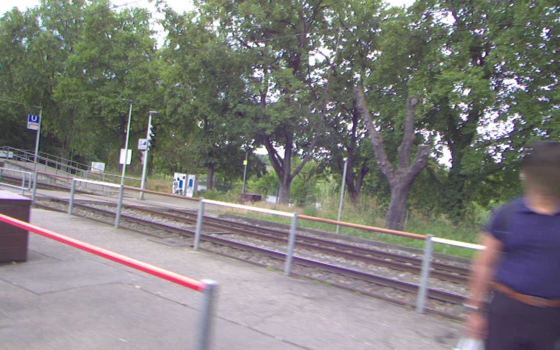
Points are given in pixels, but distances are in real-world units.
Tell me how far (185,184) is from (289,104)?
869 cm

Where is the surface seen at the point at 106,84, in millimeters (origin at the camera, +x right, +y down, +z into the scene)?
(-11476, -5707, 29597)

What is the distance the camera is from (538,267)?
2067mm

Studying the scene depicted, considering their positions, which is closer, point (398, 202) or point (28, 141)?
point (398, 202)

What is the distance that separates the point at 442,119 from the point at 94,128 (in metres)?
26.5

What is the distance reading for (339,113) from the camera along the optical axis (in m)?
33.4

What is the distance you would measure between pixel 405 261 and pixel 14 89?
34925mm

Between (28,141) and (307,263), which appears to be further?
(28,141)

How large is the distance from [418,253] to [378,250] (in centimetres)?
115

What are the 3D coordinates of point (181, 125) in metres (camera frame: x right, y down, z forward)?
(-6.48, -3.10, 29.11)

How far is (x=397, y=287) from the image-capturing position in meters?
7.74

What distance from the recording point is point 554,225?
2086mm

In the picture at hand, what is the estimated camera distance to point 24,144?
55.8m

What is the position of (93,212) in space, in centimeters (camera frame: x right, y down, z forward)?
(-618, 121, 1466)

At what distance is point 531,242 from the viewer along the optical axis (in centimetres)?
209

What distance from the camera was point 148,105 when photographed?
2823 cm

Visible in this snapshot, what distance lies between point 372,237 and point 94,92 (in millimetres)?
25930

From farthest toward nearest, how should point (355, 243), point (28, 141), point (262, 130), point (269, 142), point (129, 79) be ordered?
1. point (28, 141)
2. point (129, 79)
3. point (269, 142)
4. point (262, 130)
5. point (355, 243)

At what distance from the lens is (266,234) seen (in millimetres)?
14530

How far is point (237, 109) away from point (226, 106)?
2.22 m

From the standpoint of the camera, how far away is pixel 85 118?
1205 inches

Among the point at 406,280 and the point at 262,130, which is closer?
the point at 406,280

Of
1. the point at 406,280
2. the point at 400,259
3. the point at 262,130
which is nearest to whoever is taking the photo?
the point at 406,280
